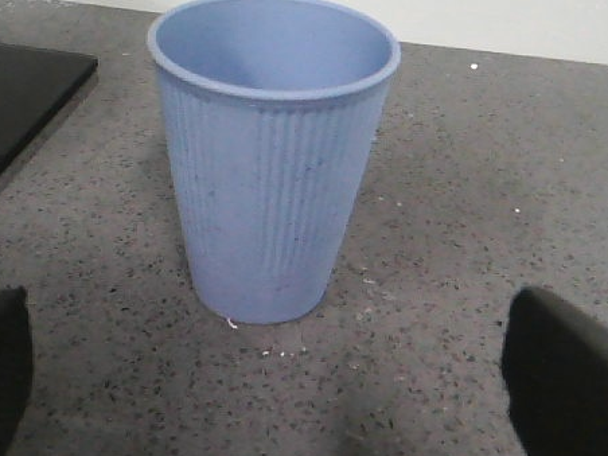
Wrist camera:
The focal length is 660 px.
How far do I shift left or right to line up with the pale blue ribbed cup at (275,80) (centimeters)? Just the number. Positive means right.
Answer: -0.2
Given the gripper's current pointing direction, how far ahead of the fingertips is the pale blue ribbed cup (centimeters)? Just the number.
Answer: 14.9
